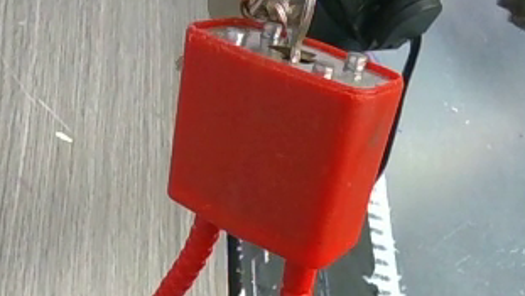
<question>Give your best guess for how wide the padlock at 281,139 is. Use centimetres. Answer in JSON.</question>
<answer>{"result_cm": 3.3}</answer>
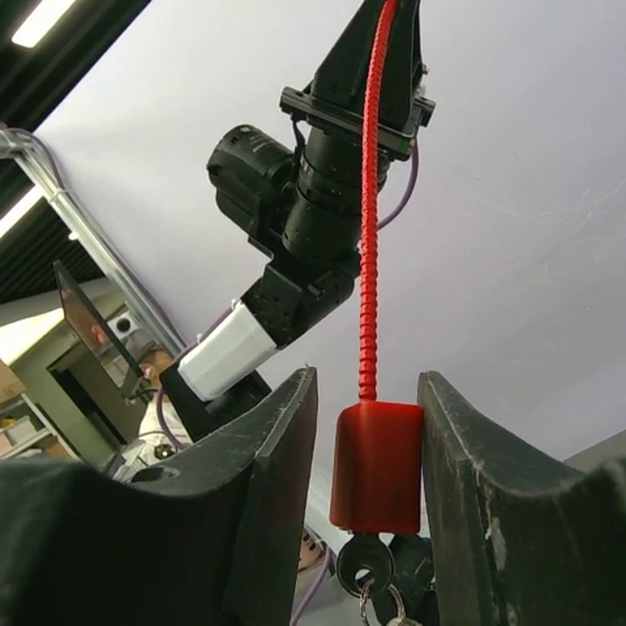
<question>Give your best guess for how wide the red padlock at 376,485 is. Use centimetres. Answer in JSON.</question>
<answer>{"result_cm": 2.2}</answer>
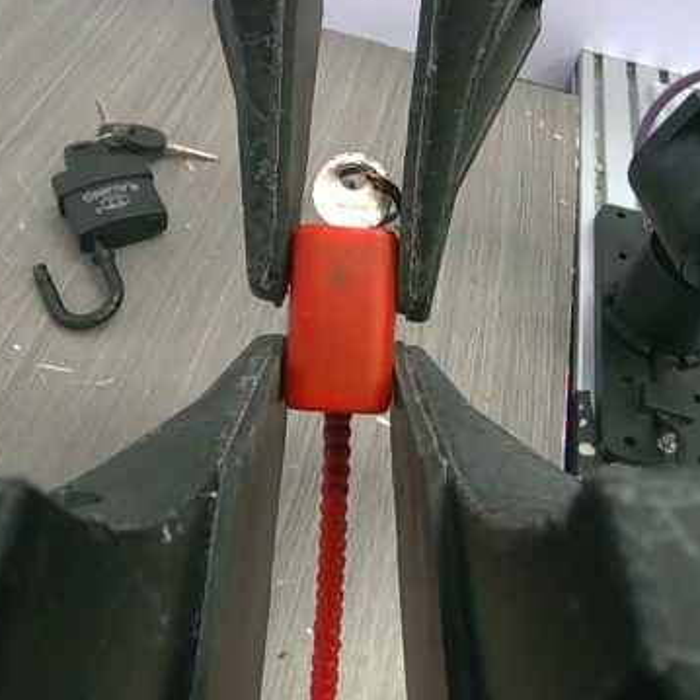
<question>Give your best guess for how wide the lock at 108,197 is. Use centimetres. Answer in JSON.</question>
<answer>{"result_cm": 5.7}</answer>
